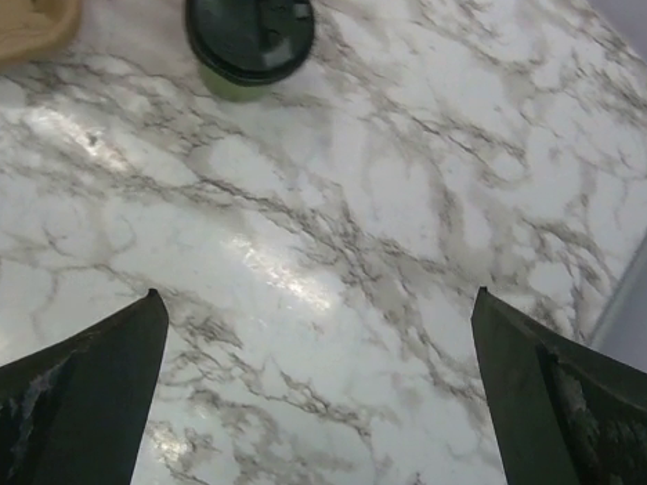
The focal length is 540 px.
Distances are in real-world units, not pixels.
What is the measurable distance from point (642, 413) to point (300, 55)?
13.39 inches

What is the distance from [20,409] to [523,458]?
0.091 metres

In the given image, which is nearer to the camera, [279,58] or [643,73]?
[279,58]

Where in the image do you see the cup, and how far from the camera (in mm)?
(250, 21), 358 mm

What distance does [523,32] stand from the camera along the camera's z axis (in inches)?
21.56

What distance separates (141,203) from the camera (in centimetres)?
44.7

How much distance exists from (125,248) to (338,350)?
0.202 metres

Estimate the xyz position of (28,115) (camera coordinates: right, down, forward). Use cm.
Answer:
(-23.1, -10.0, 42.7)

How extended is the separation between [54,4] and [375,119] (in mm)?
273

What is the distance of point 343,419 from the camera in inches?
19.24

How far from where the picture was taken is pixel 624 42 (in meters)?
0.582

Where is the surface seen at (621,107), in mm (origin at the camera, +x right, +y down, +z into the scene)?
(326, -148, 579)

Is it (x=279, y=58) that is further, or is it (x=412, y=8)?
(x=412, y=8)

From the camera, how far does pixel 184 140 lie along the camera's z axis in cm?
45.7

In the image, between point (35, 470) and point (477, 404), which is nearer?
point (35, 470)

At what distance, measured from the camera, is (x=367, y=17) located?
0.503m

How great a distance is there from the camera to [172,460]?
450mm

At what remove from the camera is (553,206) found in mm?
552
